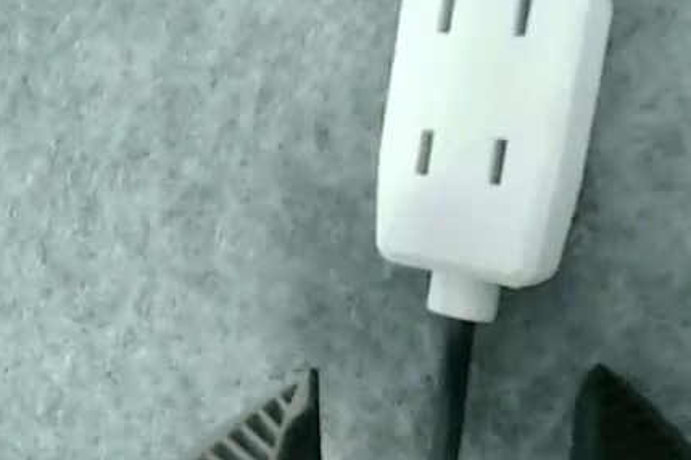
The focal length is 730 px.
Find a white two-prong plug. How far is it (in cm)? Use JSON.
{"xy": [503, 31], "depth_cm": 11.6}
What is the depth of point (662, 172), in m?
0.125
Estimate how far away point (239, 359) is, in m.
0.166
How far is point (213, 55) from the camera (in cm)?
16.7
